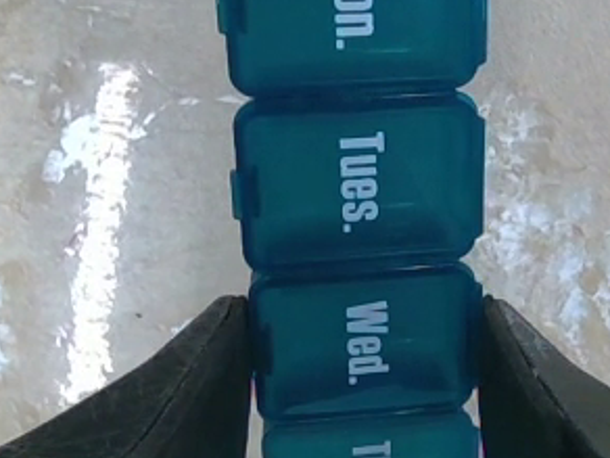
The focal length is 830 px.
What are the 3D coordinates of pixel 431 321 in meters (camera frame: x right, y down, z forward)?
(0.021, 0.015, 0.138)

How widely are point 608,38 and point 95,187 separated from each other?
141mm

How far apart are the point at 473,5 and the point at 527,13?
0.10 metres

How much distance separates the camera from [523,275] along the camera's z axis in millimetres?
219

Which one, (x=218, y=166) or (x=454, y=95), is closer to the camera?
(x=454, y=95)

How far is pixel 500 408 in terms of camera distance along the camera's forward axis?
12.1 cm

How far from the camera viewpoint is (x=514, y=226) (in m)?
0.22

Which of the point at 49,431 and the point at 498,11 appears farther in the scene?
the point at 498,11

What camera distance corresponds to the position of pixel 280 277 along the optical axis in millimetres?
136

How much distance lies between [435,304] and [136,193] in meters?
0.11

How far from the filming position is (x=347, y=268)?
13.6 centimetres

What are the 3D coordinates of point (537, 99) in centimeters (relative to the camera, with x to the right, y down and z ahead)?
(6.2, -3.4, 21.4)

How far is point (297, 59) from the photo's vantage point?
12.3 cm

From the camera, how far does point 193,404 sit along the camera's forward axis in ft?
0.32

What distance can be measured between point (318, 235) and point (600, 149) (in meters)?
0.12

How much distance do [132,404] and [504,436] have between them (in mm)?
55

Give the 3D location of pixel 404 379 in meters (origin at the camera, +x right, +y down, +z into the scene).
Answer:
(0.017, 0.026, 0.141)

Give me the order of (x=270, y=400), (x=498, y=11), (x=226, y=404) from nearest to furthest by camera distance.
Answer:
(x=226, y=404)
(x=270, y=400)
(x=498, y=11)

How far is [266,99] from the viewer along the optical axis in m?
0.13

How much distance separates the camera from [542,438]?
0.310 ft

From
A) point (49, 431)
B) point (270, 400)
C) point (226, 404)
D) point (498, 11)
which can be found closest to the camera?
point (49, 431)

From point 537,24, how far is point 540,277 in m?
0.07
